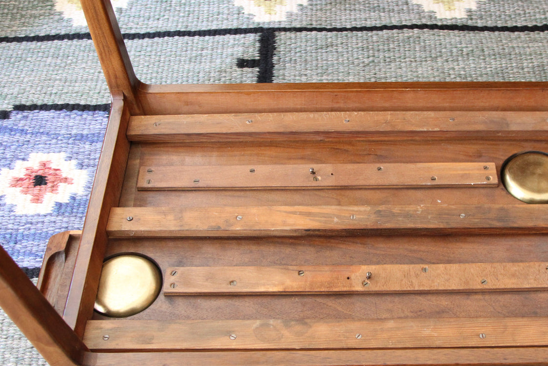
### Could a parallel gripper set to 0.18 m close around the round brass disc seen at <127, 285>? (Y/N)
Y

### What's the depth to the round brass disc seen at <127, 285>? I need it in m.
about 1.32 m

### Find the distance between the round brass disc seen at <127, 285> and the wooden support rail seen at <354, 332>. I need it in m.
about 0.29 m

